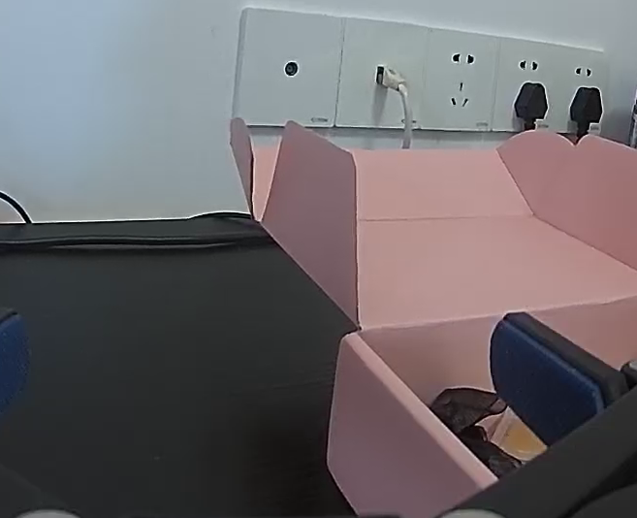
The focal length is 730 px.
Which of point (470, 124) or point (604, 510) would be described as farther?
point (470, 124)

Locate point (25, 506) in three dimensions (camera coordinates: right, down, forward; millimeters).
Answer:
(-29, 26, 66)

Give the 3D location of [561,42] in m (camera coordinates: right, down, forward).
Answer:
(0.249, -0.210, 0.679)

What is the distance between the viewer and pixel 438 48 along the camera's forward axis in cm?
60.3

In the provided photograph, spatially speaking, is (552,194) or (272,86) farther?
(272,86)

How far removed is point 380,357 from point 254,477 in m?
0.066

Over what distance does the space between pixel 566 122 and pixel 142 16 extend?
0.445 metres

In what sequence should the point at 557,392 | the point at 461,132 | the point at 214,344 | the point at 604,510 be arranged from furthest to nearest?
the point at 461,132 → the point at 214,344 → the point at 557,392 → the point at 604,510

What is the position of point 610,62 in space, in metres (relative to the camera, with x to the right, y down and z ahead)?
(0.321, -0.202, 0.722)

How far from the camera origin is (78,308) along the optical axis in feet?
1.203

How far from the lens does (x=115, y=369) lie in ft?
1.043

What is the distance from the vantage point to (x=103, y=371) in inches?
12.45

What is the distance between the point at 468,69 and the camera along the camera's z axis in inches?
24.65

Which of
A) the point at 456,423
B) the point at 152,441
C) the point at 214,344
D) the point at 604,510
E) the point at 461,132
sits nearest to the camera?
the point at 604,510

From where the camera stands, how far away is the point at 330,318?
0.400 m

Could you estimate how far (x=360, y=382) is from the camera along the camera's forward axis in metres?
0.230

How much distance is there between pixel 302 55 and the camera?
21.41 inches

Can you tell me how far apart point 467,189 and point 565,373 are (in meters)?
0.296

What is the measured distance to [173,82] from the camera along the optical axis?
507 millimetres

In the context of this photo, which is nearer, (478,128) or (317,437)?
(317,437)

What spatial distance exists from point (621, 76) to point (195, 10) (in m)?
0.494

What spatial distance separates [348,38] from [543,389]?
1.587ft
